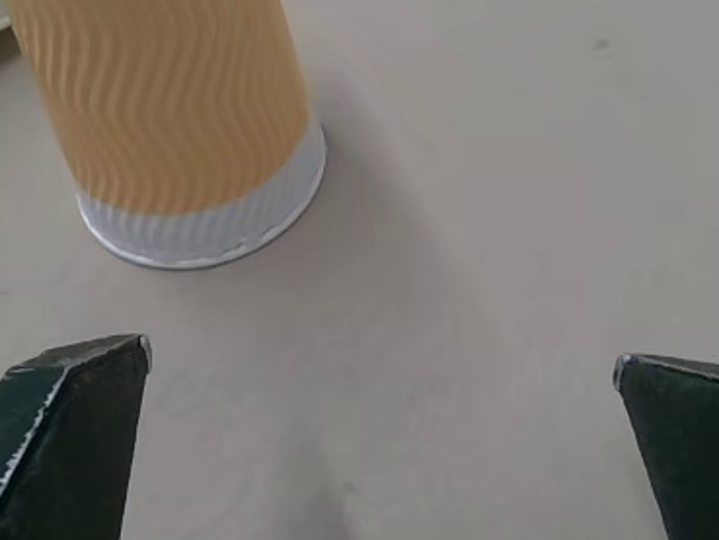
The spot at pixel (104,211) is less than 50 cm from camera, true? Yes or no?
yes
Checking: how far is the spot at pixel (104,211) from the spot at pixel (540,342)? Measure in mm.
110 mm or so.
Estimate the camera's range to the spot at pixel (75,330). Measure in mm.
The camera is 190 mm from the spot at pixel (75,330).
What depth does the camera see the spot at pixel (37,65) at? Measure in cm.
Somewhere near 16.5 cm.
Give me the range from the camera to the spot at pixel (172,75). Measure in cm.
That's 16.2 cm.
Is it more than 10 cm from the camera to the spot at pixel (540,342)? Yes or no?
yes
